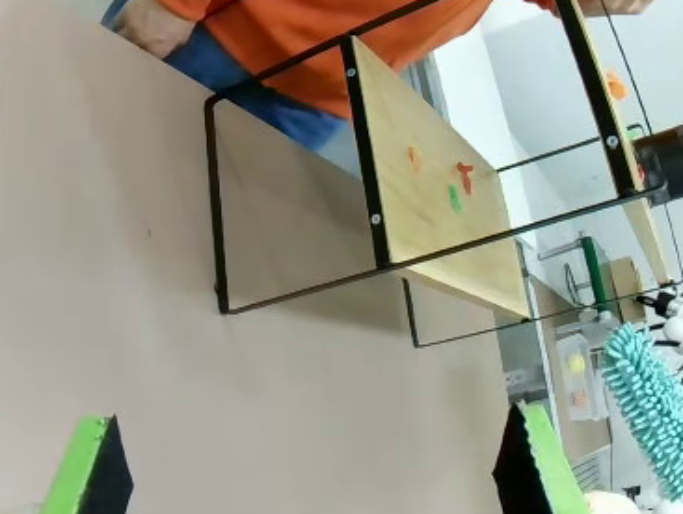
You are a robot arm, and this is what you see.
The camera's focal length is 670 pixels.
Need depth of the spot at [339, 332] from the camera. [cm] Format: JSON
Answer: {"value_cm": 73.3}
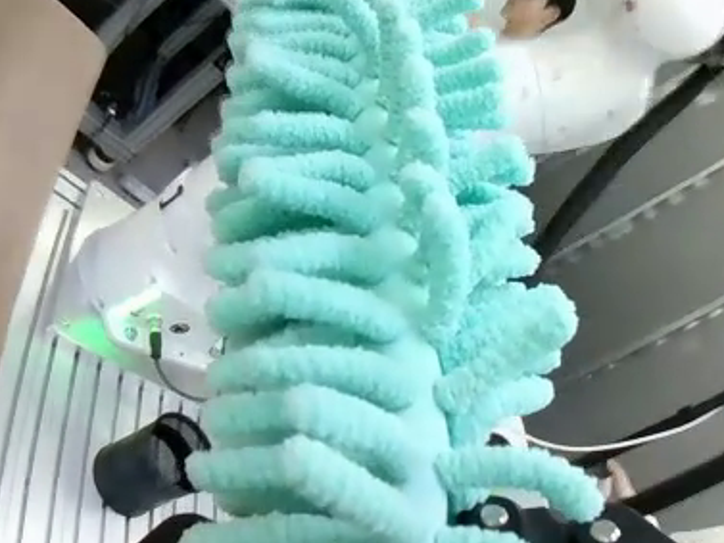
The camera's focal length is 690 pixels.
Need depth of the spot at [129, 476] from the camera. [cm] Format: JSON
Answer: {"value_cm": 60.2}
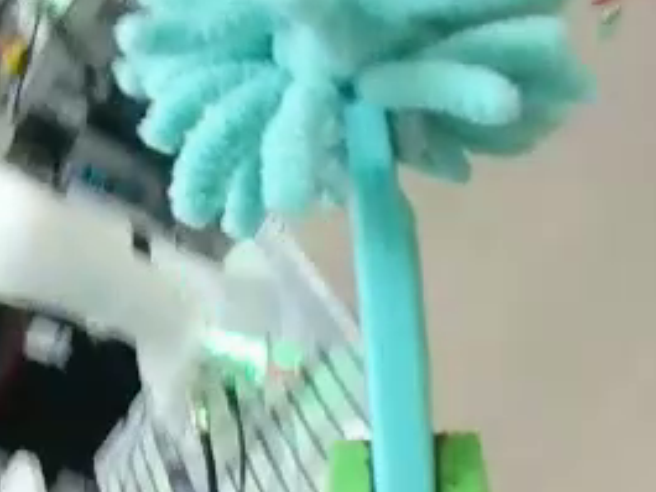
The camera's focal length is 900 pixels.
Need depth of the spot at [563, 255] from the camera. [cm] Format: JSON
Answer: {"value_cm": 56.9}
